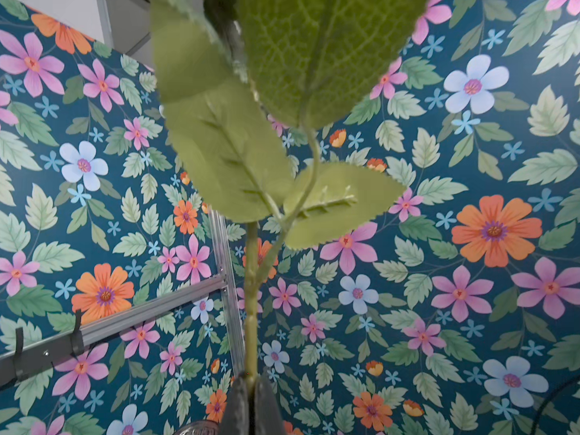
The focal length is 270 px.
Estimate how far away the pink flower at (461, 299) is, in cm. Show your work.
Physical size ≈ 10.7 cm
Opposite edges: (460, 322), (463, 265)
Size in the image = √((463 - 460)² + (322 - 265)²) = 57 px
Distance from the camera = focal length · physical size / size in the image = 270 · 10.7 / 57 = 50.7 cm
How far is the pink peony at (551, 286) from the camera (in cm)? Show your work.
Physical size ≈ 9.9 cm
Opposite edges: (545, 257), (558, 318)
Size in the image = √((558 - 545)² + (318 - 257)²) = 62 px
Distance from the camera = focal length · physical size / size in the image = 270 · 9.9 / 62 = 43.1 cm
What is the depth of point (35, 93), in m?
0.460
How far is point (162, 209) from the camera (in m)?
0.664
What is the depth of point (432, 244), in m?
0.534
